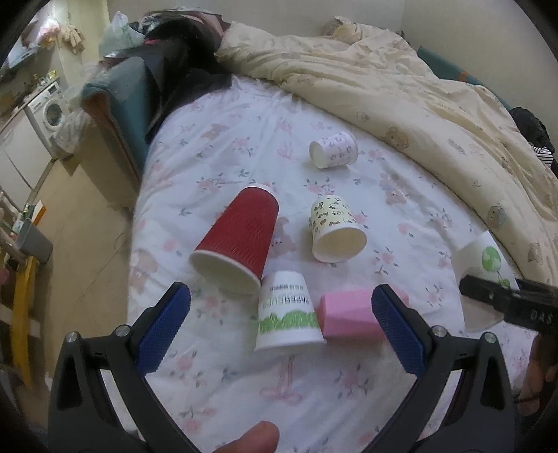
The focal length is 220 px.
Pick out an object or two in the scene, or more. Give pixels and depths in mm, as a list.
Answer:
- yellow patterned cup (335, 230): 239 mm
- small pink-patterned cup (333, 150): 353 mm
- red ribbed cup (241, 240): 221 mm
- cream quilt (419, 87): 553 mm
- pink cup (349, 314): 200 mm
- flowered sheet (401, 209): 346 mm

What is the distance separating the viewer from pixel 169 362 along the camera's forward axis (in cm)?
19.2

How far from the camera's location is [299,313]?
191mm

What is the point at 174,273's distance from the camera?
0.837 feet

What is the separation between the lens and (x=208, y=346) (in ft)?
0.70

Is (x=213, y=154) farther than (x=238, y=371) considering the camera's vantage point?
Yes

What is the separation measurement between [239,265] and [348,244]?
0.459ft

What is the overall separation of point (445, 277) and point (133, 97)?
66.6 cm

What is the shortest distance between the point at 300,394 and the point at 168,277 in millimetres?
220

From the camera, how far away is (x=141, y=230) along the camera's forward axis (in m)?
0.28

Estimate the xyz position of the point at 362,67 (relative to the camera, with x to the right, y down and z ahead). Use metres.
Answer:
(0.298, -0.567, 0.585)

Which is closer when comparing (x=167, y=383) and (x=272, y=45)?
(x=167, y=383)

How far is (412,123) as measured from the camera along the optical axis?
376 mm

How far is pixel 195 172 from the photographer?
355 millimetres

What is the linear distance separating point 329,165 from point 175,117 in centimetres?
38.7

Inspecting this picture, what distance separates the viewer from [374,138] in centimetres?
44.5

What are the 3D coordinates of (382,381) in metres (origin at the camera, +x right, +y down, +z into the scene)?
(0.129, 0.200, 0.195)

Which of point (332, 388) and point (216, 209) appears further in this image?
point (216, 209)
